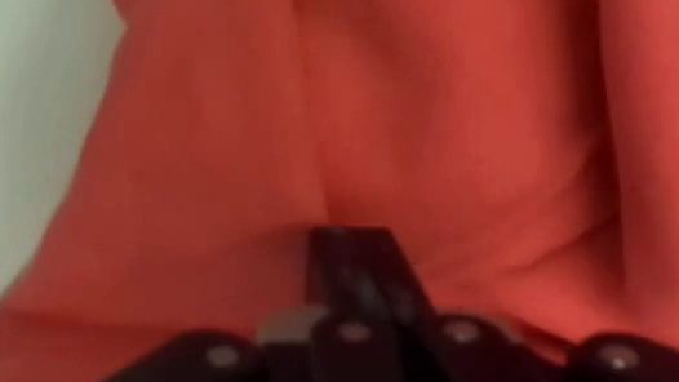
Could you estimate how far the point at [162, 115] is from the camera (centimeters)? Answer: 17.8 cm
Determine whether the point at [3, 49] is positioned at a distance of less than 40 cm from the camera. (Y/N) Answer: Y
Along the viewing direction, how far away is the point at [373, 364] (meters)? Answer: 0.121 m
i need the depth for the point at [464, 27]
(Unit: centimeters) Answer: 18.0 cm
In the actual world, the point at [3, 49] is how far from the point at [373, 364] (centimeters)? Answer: 12.5 cm
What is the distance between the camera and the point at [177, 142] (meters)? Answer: 0.178 m
